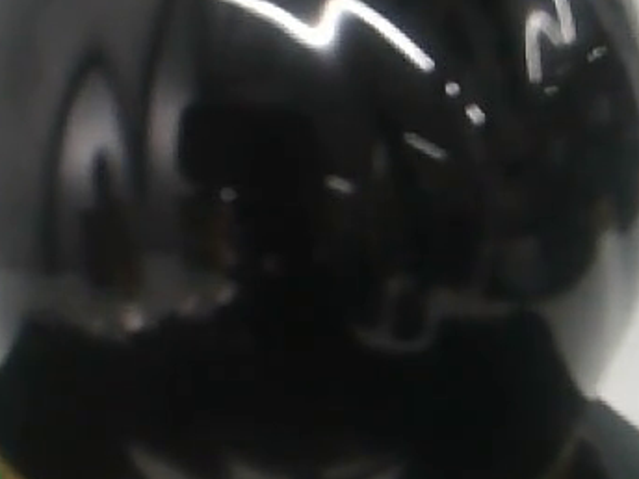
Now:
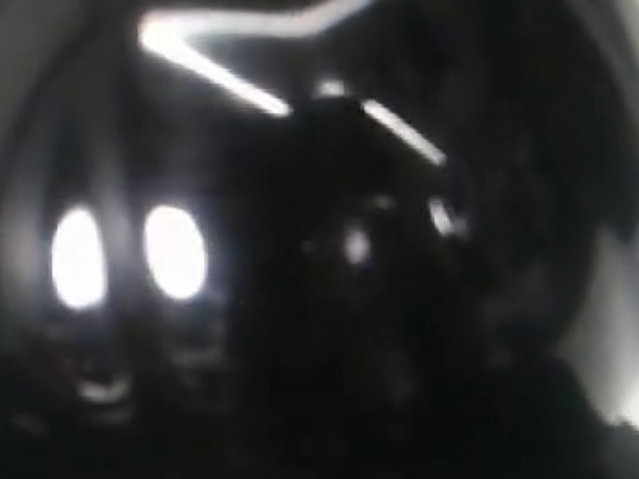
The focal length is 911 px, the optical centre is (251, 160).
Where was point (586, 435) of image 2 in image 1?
on the gripper
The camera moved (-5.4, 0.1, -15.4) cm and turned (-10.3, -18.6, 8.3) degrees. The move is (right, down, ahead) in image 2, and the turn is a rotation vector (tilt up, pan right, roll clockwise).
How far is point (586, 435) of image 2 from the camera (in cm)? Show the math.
Match in image 1: it moves with the camera, so can't triangulate
Depth by eye ≈ 9.4 cm
